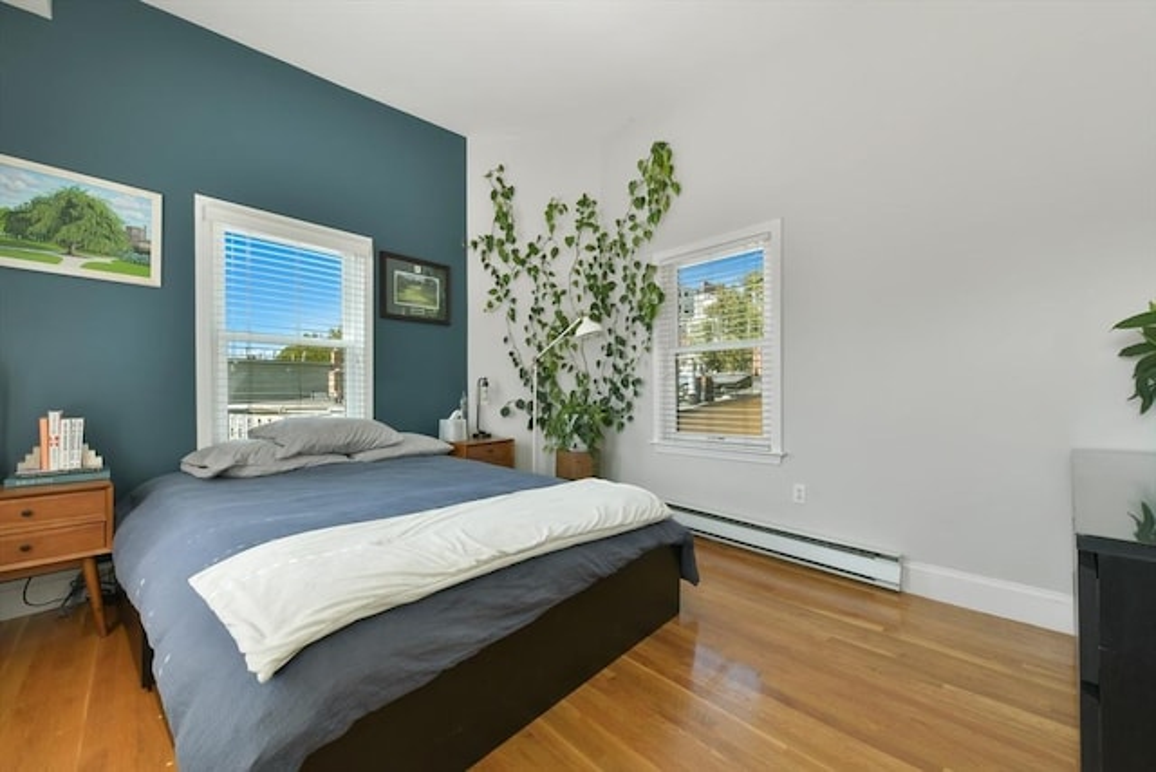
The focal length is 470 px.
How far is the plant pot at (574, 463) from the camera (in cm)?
352.5
